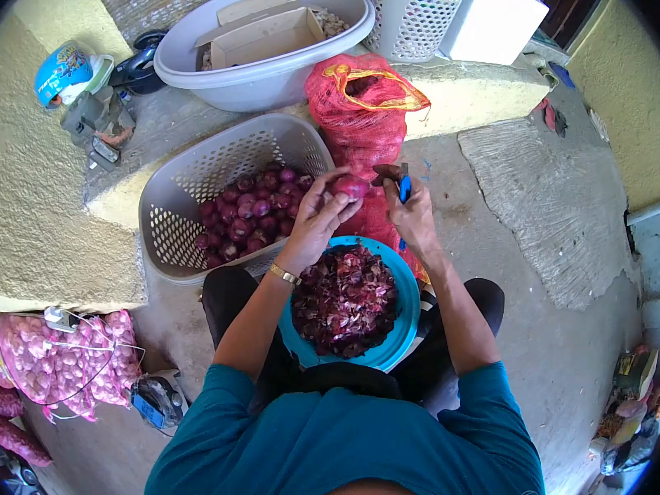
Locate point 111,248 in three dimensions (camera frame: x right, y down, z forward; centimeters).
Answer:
(-78.9, 0.5, 67.1)

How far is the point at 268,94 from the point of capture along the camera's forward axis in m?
0.491

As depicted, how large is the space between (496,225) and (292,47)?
988mm

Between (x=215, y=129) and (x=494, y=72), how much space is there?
1014mm

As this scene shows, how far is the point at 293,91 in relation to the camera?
0.511 m

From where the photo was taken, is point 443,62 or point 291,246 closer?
point 291,246

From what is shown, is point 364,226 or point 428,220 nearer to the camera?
point 428,220

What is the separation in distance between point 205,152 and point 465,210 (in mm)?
927

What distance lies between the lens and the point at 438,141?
38.20 inches

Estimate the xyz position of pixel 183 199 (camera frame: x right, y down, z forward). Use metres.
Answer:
(-0.410, -0.136, 0.626)

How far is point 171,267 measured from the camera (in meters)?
0.514

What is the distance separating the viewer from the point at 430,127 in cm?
91.1

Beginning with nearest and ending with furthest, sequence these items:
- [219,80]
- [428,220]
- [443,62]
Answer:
[428,220], [219,80], [443,62]

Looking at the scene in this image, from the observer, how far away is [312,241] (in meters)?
0.348

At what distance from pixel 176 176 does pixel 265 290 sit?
435mm

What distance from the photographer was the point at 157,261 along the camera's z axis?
0.469 metres

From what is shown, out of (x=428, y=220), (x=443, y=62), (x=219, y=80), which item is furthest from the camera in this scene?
(x=443, y=62)

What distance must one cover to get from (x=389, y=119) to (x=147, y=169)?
658 millimetres

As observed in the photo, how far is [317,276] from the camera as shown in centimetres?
70.5

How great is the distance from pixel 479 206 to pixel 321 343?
0.814m

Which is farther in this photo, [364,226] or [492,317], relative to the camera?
[364,226]

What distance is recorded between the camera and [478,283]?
15.38 inches

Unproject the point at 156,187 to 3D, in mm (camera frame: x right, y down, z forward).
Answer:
(-419, -147, 500)
